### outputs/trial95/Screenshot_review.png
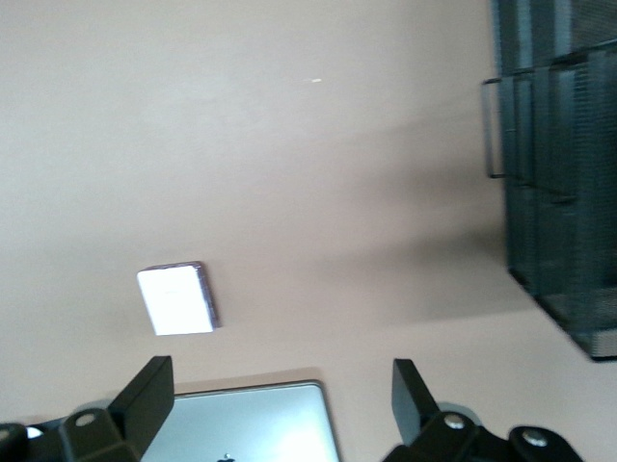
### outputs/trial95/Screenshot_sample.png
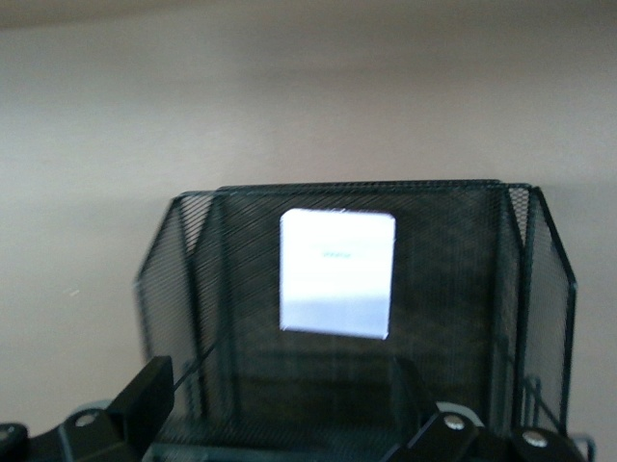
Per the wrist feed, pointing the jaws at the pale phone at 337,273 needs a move up.
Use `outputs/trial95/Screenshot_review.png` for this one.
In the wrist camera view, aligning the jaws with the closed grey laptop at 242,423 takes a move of 75 mm to the left and 223 mm down.
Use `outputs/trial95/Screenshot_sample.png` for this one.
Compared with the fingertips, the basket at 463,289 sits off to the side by 143 mm to the right.
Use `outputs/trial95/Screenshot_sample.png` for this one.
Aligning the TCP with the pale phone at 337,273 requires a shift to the right.
